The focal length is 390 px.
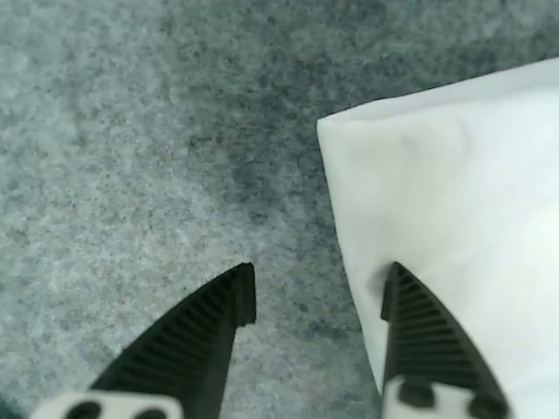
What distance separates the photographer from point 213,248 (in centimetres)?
14.1

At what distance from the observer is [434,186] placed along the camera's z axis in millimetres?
120

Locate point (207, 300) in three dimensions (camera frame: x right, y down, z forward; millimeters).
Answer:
(-19, 25, 108)

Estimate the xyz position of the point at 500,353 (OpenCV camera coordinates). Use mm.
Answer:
(81, 52, 144)

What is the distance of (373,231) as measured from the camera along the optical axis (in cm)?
12.7

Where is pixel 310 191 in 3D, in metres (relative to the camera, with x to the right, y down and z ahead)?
(0.011, -0.007, 0.134)

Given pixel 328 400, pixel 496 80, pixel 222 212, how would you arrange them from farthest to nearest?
pixel 328 400 > pixel 222 212 > pixel 496 80

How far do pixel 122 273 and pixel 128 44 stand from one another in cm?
7.9

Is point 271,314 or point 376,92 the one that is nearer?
point 376,92

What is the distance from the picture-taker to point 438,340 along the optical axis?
0.09 m

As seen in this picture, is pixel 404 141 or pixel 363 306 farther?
pixel 363 306

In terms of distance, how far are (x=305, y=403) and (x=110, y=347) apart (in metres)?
0.08

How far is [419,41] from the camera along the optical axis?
0.382 ft

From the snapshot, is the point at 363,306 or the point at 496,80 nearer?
the point at 496,80

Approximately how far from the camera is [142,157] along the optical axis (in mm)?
129

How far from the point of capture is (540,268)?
0.13 metres

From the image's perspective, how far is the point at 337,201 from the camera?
0.13 m

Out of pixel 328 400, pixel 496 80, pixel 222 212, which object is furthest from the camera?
pixel 328 400

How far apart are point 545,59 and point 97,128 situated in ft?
0.45

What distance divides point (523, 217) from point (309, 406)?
0.11 meters

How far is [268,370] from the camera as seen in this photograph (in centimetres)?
16.2

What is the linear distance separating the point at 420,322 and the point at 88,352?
130 millimetres

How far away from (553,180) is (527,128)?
0.064 ft
